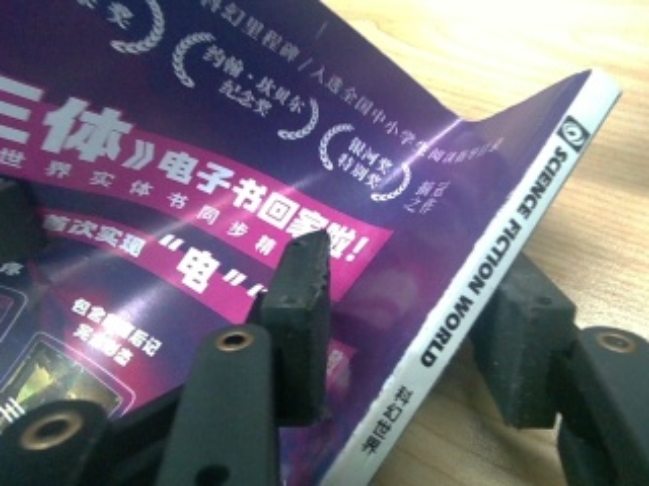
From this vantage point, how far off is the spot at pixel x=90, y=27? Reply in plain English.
Roughly 0.102 m.
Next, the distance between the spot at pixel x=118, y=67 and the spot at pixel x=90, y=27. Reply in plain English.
My estimate is 0.010 m.
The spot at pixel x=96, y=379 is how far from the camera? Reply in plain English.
Maybe 0.108 m.
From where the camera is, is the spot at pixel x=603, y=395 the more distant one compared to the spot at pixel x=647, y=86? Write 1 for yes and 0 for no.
0
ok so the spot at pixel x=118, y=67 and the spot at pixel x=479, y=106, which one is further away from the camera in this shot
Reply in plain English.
It would be the spot at pixel x=479, y=106.
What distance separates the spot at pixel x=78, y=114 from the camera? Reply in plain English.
The spot at pixel x=78, y=114 sits about 0.111 m away.
